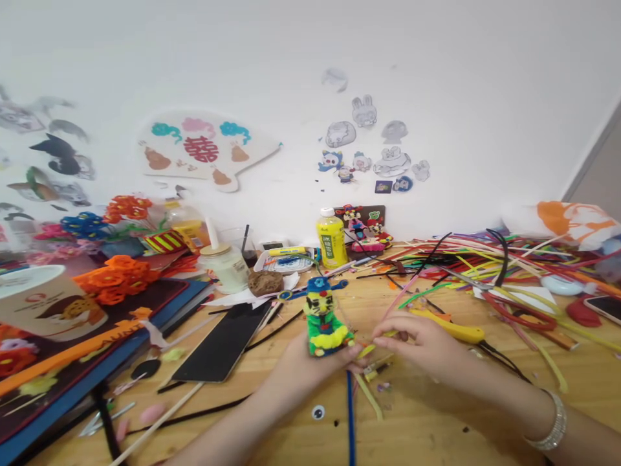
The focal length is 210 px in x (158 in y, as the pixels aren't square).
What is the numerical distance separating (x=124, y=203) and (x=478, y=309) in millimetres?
819

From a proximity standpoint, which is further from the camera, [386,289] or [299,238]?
[299,238]

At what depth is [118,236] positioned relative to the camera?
681mm

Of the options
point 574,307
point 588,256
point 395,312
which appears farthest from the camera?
point 588,256

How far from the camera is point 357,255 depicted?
0.52m

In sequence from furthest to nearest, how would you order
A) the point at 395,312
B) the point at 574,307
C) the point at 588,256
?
the point at 588,256, the point at 574,307, the point at 395,312

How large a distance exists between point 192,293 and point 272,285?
6.93 inches

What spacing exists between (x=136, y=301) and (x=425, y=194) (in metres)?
0.73

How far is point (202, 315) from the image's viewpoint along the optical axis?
442 mm

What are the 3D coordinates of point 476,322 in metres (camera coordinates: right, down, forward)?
(0.286, 0.207, 0.305)

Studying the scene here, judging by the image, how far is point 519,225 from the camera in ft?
1.56

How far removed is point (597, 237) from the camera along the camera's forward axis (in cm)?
30.3

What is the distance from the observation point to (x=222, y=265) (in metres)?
0.47

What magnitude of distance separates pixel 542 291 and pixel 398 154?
0.49 m

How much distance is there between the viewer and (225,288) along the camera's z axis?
495 mm

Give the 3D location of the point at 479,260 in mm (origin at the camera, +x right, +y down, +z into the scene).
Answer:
(400, 87, 416)

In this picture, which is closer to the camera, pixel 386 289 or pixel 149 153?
pixel 386 289

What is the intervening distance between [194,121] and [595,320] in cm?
89.2

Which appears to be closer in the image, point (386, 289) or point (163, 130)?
point (386, 289)

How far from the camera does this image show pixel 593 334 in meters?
0.23

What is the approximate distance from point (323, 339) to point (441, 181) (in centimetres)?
54.9

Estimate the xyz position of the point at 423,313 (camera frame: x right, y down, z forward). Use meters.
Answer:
(0.194, 0.182, 0.319)

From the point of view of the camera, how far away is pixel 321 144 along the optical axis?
476mm
